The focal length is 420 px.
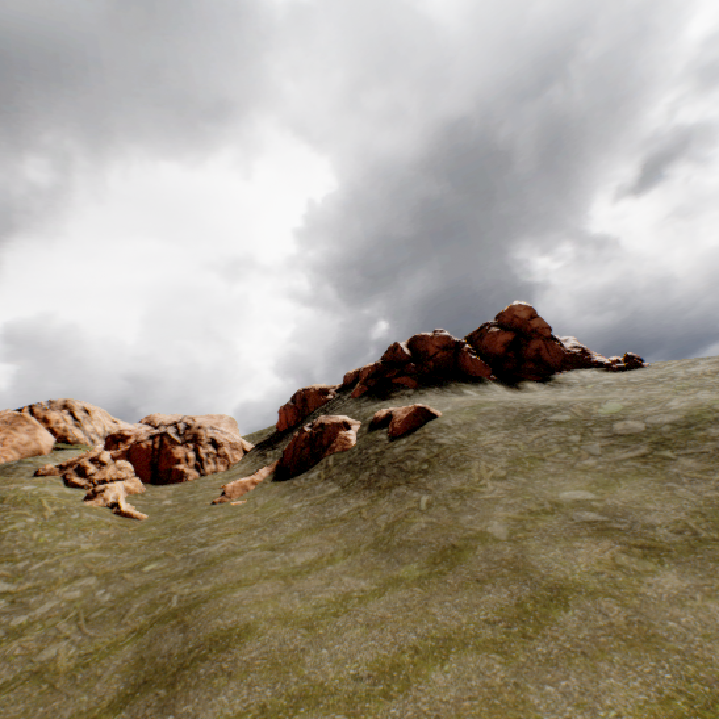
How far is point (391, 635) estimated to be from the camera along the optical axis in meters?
9.08

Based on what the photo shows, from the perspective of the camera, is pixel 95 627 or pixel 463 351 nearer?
pixel 95 627

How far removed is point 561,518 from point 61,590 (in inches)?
713

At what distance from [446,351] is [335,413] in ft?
33.8

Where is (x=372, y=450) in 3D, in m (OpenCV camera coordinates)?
(0.74, 5.07, 23.34)

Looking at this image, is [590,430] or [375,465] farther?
[375,465]

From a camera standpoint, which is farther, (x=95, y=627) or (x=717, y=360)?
(x=717, y=360)

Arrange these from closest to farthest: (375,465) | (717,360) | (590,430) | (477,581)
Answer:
(477,581) < (590,430) < (375,465) < (717,360)

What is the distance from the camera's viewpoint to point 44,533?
70.6 ft

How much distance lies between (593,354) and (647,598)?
115ft

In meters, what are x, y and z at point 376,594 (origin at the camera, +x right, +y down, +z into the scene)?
(0.45, 6.13, 11.01)

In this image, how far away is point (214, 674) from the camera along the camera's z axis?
867 cm

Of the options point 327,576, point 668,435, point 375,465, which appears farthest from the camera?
point 375,465

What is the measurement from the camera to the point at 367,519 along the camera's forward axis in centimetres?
1636

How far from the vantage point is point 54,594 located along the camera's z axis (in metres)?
15.8

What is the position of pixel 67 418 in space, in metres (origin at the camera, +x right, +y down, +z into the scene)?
(-40.68, 8.39, 59.04)

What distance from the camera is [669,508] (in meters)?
12.2

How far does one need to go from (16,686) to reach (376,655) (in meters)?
9.56

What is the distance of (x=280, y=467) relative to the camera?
96.1 feet

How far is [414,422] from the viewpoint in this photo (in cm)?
2338

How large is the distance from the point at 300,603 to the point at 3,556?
54.6 feet

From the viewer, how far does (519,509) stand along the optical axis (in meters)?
13.9

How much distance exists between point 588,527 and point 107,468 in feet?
101
